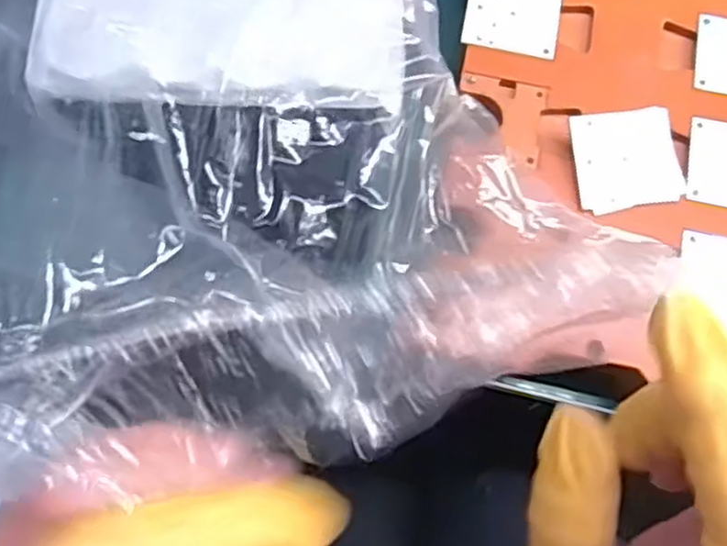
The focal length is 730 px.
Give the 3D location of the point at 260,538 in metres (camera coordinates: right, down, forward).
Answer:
(-0.022, 0.057, 0.161)

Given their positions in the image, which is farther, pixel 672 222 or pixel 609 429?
pixel 672 222

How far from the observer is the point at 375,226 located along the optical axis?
188mm

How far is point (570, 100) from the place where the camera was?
35.4 cm

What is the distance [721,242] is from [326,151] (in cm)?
22.9

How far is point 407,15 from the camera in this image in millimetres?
204

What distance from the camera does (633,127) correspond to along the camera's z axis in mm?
340

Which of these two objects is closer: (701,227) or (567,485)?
(567,485)

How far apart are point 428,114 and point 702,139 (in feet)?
0.70

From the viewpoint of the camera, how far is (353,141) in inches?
7.53

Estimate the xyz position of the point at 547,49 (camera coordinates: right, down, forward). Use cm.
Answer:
(9.3, -11.3, 36.1)

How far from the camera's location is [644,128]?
340 millimetres

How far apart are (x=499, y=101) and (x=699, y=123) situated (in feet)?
0.32

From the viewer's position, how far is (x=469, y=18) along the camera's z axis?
0.36 metres

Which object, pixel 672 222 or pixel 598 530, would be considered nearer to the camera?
pixel 598 530

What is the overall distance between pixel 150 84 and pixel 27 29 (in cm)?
4.1

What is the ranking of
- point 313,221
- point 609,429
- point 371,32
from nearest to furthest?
1. point 609,429
2. point 313,221
3. point 371,32

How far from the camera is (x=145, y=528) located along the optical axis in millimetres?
150

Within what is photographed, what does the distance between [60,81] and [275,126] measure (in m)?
0.06

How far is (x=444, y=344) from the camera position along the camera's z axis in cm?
13.5

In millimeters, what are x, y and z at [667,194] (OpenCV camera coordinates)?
(145, -38, 342)

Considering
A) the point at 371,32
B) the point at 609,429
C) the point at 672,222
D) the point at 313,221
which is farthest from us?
the point at 672,222

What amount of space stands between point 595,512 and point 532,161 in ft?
0.70
